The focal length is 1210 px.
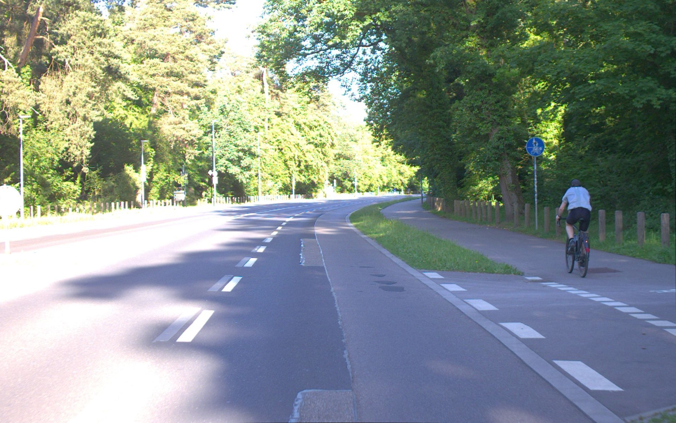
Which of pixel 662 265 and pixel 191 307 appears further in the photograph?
pixel 662 265

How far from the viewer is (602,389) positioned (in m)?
9.31

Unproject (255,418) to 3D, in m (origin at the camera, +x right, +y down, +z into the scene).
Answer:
(-0.54, 1.41, 8.10)

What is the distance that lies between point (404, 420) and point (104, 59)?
57838 mm

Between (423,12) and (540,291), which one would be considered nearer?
(540,291)

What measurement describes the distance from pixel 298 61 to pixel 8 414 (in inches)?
2139

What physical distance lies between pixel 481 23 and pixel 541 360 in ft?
109

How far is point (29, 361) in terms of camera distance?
10.7 meters

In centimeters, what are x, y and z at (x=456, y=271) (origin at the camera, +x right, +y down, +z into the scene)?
(227, 120, 2278)

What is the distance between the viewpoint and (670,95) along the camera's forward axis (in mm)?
28964

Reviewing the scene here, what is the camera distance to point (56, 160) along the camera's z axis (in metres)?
66.3

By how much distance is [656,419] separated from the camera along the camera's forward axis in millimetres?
8177

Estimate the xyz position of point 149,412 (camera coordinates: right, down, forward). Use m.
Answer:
(-1.30, 1.42, 8.42)

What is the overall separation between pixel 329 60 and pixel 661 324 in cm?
4908

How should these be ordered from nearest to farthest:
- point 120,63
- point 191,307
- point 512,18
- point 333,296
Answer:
1. point 191,307
2. point 333,296
3. point 512,18
4. point 120,63

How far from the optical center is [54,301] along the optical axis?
53.6 ft

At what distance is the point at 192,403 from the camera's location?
8.63 meters

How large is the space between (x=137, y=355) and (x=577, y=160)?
4147 centimetres

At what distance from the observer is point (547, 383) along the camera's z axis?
9.60 metres

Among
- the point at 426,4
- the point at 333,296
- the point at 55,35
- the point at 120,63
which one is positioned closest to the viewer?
the point at 333,296

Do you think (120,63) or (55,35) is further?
(55,35)

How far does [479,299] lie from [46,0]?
6018cm

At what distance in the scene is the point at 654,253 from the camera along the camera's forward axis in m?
24.7
